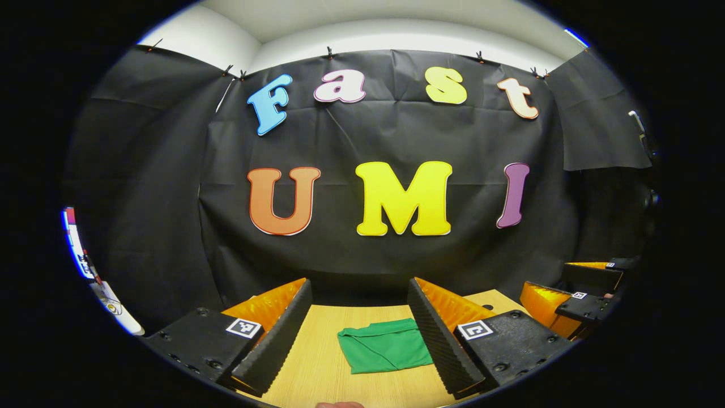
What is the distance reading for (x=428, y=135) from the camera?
1.663ft

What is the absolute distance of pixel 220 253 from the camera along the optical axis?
20.50 inches

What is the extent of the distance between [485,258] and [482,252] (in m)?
0.043

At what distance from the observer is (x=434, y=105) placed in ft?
1.635

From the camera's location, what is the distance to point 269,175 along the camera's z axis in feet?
1.718

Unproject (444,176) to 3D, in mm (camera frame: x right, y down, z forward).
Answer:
(258, -104, 513)

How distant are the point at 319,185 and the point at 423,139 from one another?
0.360 meters

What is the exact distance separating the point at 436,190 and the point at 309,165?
1.296 ft

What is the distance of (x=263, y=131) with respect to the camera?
50.9 cm

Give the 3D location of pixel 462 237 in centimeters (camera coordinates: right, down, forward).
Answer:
(33.4, 11.8, 52.6)

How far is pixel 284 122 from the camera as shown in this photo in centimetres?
51.2

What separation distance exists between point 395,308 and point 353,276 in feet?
0.742

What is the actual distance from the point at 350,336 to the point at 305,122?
76.5 cm

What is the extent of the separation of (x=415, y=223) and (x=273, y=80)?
31.59 inches

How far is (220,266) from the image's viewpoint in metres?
0.510

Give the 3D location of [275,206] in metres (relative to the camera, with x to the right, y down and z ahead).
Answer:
(-0.269, 0.001, 0.523)

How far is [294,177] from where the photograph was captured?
0.523 meters

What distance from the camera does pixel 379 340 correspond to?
1.256 ft
